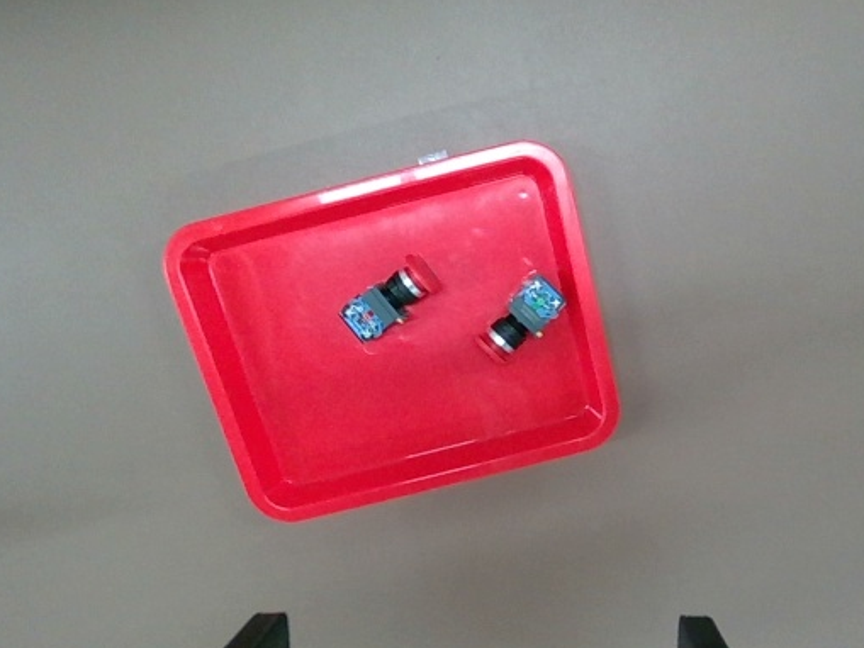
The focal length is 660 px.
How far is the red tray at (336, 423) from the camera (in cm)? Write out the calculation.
Physical size: about 33.0 cm
Edges: (206, 380), (593, 286)
Size in the image = sqrt((593 - 206)^2 + (380 - 286)^2) = 398 px
Depth = focal length * physical size / size in the image = 660 * 33.0 / 398 = 54.7 cm
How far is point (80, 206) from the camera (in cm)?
53.3
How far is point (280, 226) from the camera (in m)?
0.53
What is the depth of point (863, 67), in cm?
53.7
